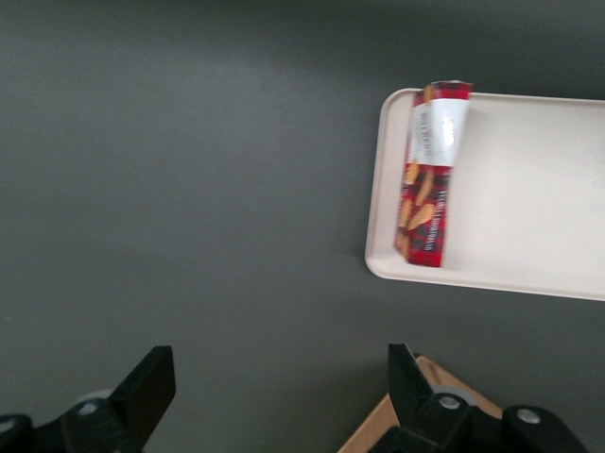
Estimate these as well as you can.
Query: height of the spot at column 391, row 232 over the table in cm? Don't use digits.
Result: Zero centimetres
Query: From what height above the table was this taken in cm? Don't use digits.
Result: Fifty-three centimetres
